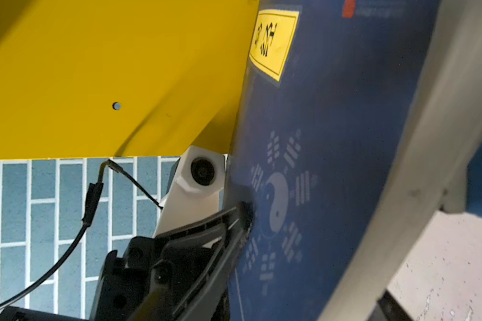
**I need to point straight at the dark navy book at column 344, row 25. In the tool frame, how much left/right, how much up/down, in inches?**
1.1 in to the right and 2.6 in up

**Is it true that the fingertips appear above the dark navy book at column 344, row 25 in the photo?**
no

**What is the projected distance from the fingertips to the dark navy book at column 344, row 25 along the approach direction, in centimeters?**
approximately 4.5 cm

